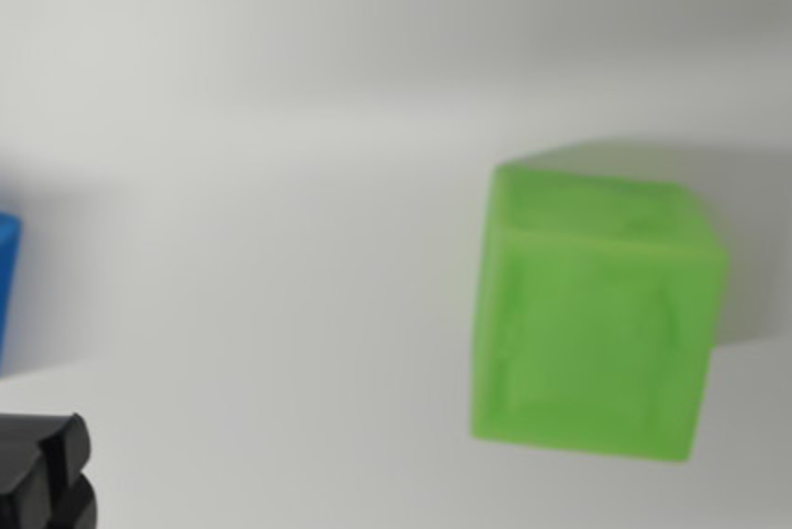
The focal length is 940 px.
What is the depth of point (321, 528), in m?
0.296
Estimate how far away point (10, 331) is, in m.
0.276
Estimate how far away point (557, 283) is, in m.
0.217
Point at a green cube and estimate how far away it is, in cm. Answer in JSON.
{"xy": [603, 270], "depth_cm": 21.6}
